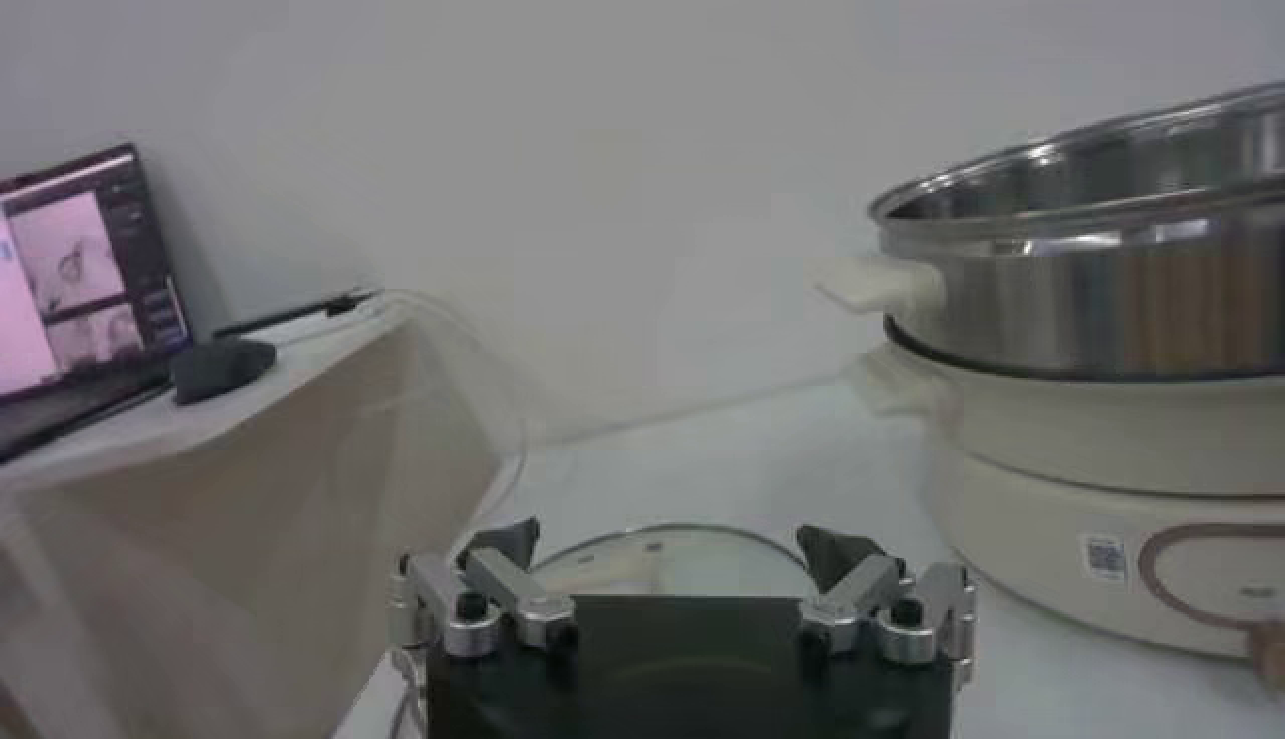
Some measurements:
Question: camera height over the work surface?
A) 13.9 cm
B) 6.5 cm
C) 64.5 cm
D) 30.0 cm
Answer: D)

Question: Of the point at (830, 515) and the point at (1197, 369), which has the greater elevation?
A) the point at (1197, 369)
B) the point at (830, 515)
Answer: A)

